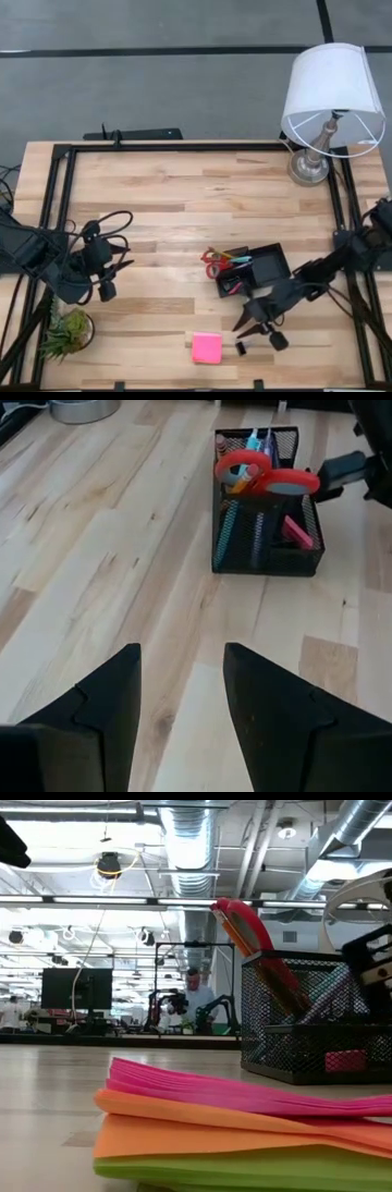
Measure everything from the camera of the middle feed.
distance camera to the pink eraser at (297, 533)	36.9 centimetres.
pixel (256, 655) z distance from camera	9.8 centimetres.
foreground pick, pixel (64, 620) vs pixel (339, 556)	Pixel (64, 620).
